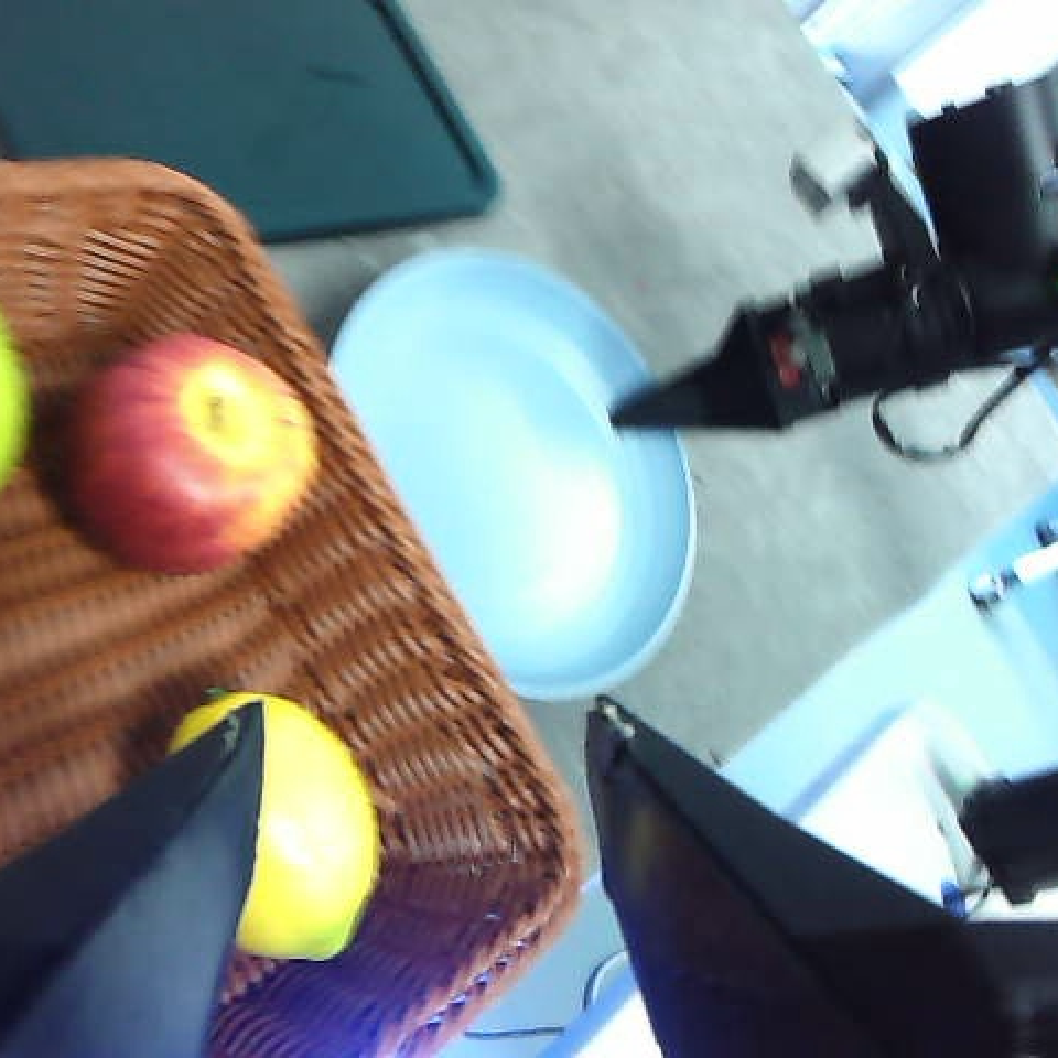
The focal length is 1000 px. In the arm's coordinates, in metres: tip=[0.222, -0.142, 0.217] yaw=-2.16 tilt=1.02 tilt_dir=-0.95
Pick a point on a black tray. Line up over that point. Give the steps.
Black tray: pixel (217, 113)
Going straight down, the gripper lands at: (64, 962)
Error right in the image ≈ -0.003 m
Error up in the image ≈ 0.364 m
Image right, in the arm's axes = (cos(yaw), sin(yaw)) = (cos(-2.16), sin(-2.16)) = (-0.556, -0.831)
Image up, in the arm's axes = (-sin(yaw), cos(yaw)) = (0.831, -0.556)
Move = error right × image right + error up × image up = -0.003 × (-0.556, -0.831) + 0.364 × (0.831, -0.556) = (0.304, -0.200) m
New position = tip + move = (0.222, -0.142) + (0.304, -0.200) = (0.526, -0.342) m
Length of the move = √(0.304² + (-0.200)²) = 0.364 m
Lined up before moving (within 0.02 m)? 0.364 ≥ 0.02, so no
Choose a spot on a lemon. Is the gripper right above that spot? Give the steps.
Lemon: pixel (307, 827)
Going straight down, the gripper lands at: (64, 962)
Error right in the image ≈ 0.049 m
Error up in the image ≈ 0.031 m
Image right, in the arm's axes = (cos(yaw), sin(yaw)) = (cos(-2.16), sin(-2.16)) = (-0.556, -0.831)
Image up, in the arm's axes = (-sin(yaw), cos(yaw)) = (0.831, -0.556)
Move = error right × image right + error up × image up = 0.049 × (-0.556, -0.831) + 0.031 × (0.831, -0.556) = (-0.001, -0.058) m
New position = tip + move = (0.222, -0.142) + (-0.001, -0.058) = (0.221, -0.200) m
Length of the move = √((-0.001)² + (-0.058)²) = 0.058 m
Lined up (within 0.02 m)? 0.058 ≥ 0.02, so no
